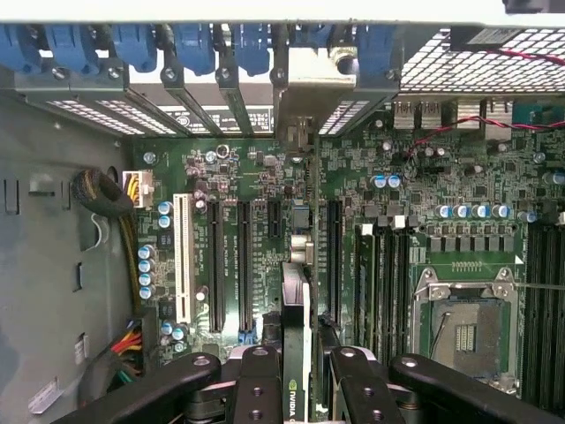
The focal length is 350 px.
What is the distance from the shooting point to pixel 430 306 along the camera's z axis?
0.808 ft

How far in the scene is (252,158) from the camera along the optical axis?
239mm

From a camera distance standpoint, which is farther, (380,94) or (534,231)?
(534,231)

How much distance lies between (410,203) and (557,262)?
0.376 ft

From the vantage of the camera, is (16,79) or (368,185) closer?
(16,79)

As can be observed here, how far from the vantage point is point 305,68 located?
116 millimetres

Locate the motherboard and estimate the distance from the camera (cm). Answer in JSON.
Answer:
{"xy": [424, 177], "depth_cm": 24.1}

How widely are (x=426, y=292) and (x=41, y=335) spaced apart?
0.754 ft

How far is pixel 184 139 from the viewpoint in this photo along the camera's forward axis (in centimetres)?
23.8

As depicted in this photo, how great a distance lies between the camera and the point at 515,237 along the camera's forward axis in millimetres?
245

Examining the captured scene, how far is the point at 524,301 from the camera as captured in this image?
249 mm

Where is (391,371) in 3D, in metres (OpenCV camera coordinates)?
(0.031, 0.043, 0.097)

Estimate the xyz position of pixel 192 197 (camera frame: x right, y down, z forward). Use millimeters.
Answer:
(-61, -13, 237)

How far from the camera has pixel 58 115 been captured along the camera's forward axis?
16.5 cm

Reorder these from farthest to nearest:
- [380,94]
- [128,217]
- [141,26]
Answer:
[128,217]
[380,94]
[141,26]

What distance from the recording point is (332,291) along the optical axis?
0.243 metres

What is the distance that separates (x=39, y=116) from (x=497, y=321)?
30.4 centimetres

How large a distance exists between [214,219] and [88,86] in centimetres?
12.0
